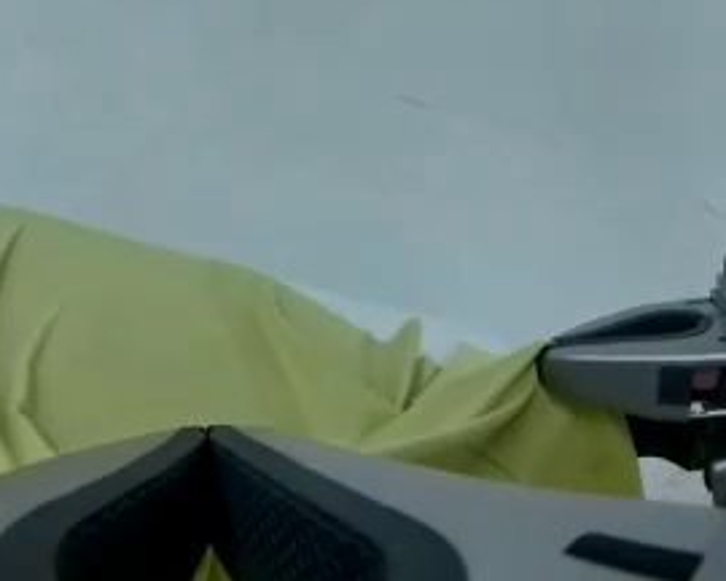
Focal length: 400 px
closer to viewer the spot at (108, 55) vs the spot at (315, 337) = the spot at (315, 337)
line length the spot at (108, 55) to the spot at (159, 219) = 0.35 meters
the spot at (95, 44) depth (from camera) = 0.57 meters
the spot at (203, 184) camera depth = 0.71 meters
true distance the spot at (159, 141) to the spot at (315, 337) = 0.49 meters
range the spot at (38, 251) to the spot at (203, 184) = 0.35 meters
